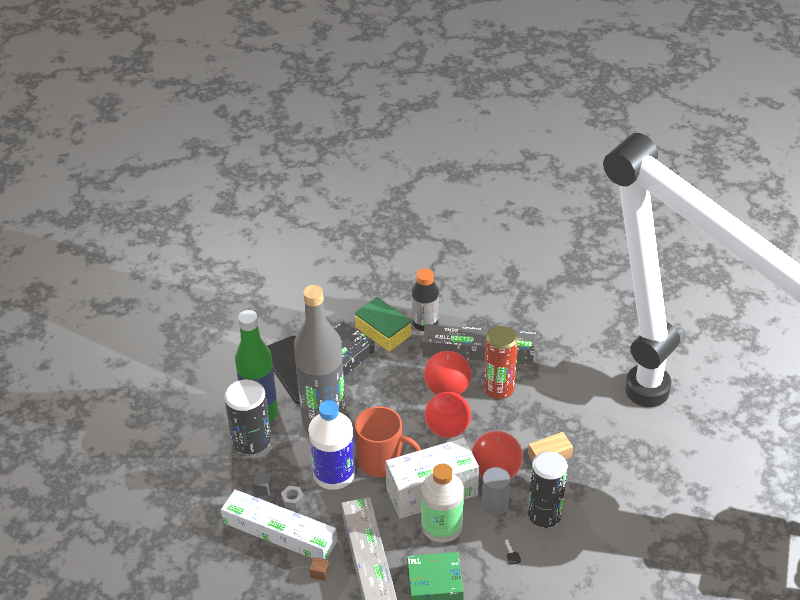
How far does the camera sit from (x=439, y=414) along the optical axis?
2166 millimetres

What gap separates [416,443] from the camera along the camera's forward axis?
83.19 inches

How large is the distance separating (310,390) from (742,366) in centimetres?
76.5

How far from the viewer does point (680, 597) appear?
1987 mm

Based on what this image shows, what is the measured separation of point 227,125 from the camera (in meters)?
2.827

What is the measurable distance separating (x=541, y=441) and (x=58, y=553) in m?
0.790

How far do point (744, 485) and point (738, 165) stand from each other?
0.824 m

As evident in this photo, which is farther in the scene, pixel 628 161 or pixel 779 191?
pixel 779 191

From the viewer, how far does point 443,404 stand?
2171mm

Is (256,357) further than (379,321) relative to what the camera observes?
No

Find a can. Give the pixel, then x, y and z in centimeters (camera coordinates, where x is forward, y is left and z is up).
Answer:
(547, 489), at (200.4, -22.4, -28.7)

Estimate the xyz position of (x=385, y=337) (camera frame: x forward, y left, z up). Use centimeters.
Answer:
(233.3, 2.6, -6.6)

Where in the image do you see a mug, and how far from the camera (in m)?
[379, 430], 2.184 m

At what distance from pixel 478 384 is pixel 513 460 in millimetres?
229

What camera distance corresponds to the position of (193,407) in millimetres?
2267

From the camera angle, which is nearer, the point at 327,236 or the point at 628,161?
the point at 628,161

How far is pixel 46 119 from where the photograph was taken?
2852mm

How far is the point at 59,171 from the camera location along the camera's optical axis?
2726 mm

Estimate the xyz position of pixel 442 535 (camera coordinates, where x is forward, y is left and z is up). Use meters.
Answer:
(2.050, -0.066, -0.365)
